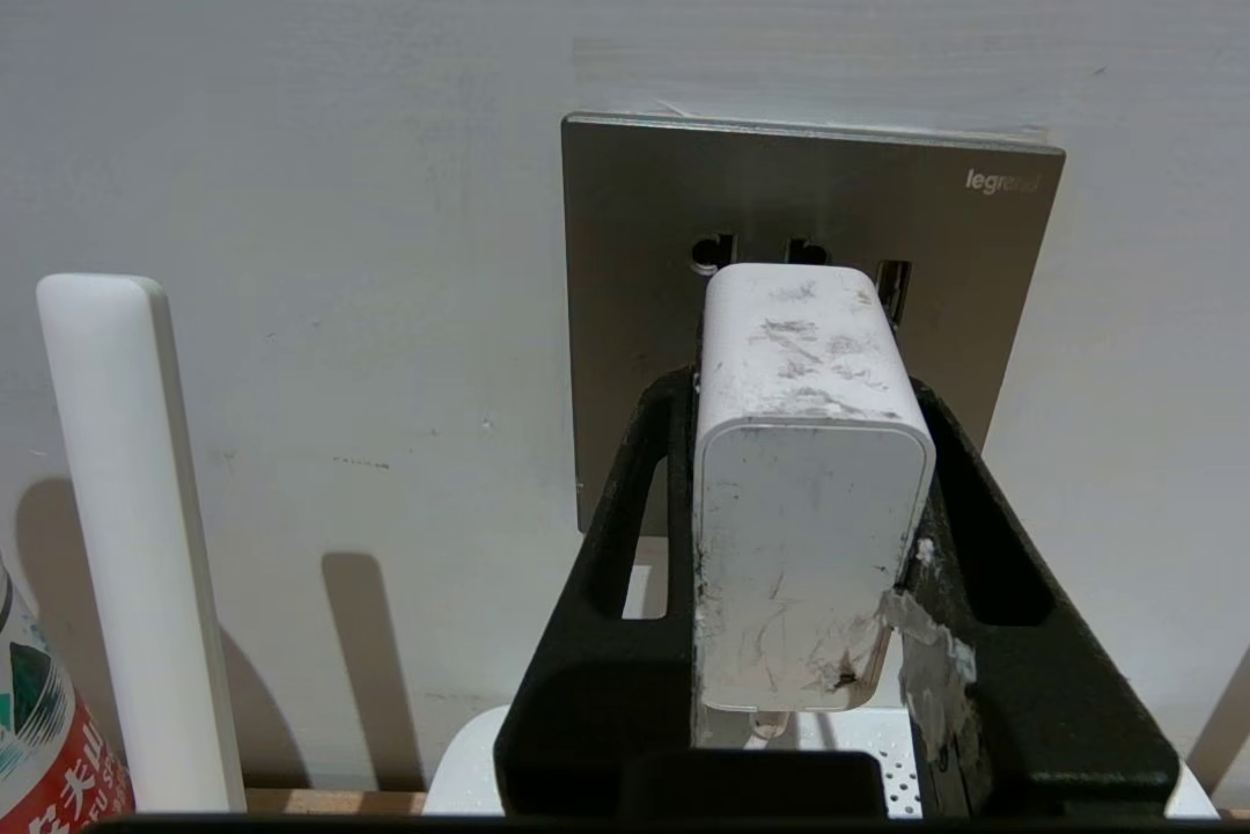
larger camera distance the grey wall socket at <640, 231> or the scuffed white adapter at <808, 462>: the grey wall socket
the scuffed white adapter at <808, 462> measured width: 3.1 cm
true length of the scuffed white adapter at <808, 462>: 7.2 cm
direct distance the scuffed white adapter at <808, 462>–the grey wall socket at <640, 231>: 5.9 cm
